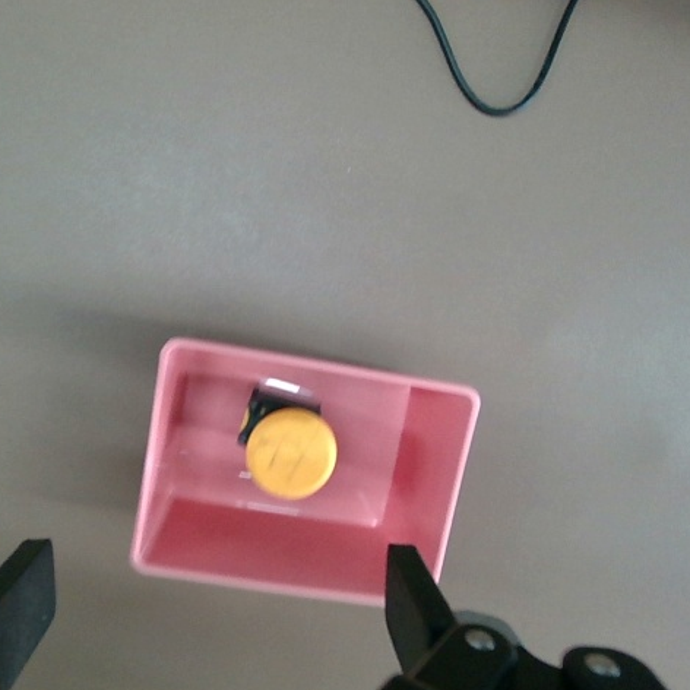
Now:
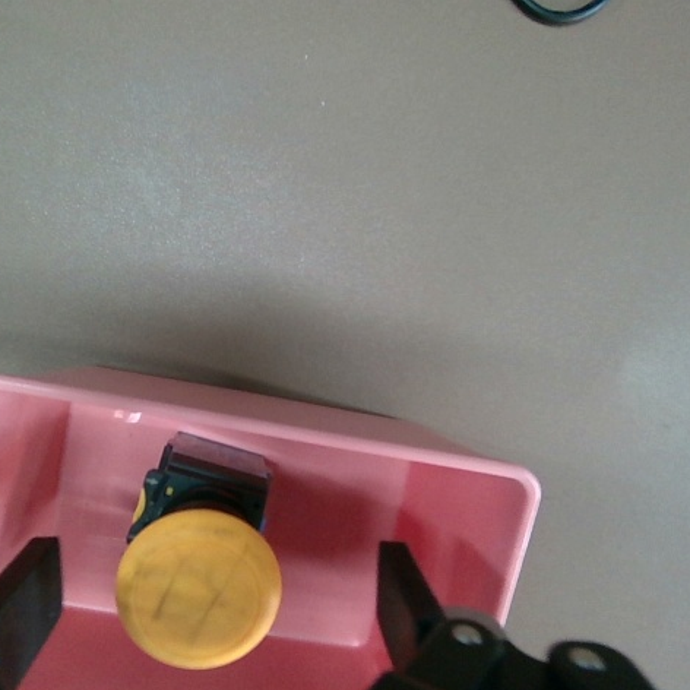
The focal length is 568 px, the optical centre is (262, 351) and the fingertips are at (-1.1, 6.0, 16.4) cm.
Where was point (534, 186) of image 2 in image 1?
[486, 220]
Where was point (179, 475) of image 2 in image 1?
[269, 399]
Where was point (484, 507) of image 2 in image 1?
[448, 418]
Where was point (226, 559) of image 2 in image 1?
[308, 434]
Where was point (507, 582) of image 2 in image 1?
[460, 465]
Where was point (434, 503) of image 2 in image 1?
[420, 418]
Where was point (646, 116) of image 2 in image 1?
[559, 174]
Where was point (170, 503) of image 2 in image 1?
[265, 416]
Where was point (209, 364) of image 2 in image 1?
[279, 338]
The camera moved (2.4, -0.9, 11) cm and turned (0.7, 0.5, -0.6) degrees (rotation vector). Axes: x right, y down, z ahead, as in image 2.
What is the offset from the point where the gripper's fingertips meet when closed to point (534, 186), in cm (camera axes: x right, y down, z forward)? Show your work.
Same point in image 1: (486, 220)
Lens distortion: small
Without the rotation = (486, 220) rotated by (-0.7, -0.5, 0.6) degrees = (481, 230)
Shift in x = 481 - 534 = -53 px
Pixels from centre = 481 - 262 = 219 px
Depth = (focal length × move right - pixels from centre × move ahead) / shift = (568 × 2.4 - 219 × 11) / (-53) = (1363.2 - 2409) / (-53) = -1045.8 / (-53) = 19.7 cm
Right of the camera = (x - centre x) × depth / focal length = (534 - 262) × 19.7 / 568 = 9.4 cm
Down from the camera = (y - centre y) × depth / focal length = (186 - 351) × 19.7 / 568 = -5.7 cm
Offset = (right, down, depth) - fingertips = (9.4, -5.7, 19.7) - (-1.1, 6.0, 16.4) = (10.5, -11.7, 3.3) cm
Would closing now pinch that exact spot? no
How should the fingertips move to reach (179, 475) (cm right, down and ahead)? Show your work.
Same point in image 1: (269, 399)
Lens distortion: small
Without the rotation = (269, 399) rotated by (-0.7, -0.5, 0.6) degrees = (264, 406)
Shift in x = 264 - 179 = 85 px
Pixels from centre = 264 - 262 = 2 px
Depth = (focal length × move right - pixels from centre × move ahead) / shift = (568 × 2.4 - 2 × 11) / 85 = (1363.2 - 22) / 85 = 1341.2 / 85 = 15.8 cm
Right of the camera = (x - centre x) × depth / focal length = (179 - 262) × 15.8 / 568 = -2.3 cm
Down from the camera = (y - centre y) × depth / focal length = (475 - 351) × 15.8 / 568 = 3.4 cm
Offset = (right, down, depth) - fingertips = (-2.3, 3.4, 15.8) - (-1.1, 6.0, 16.4) = (-1.2, -2.6, -0.6) cm
Would closing now pinch that exact spot? no
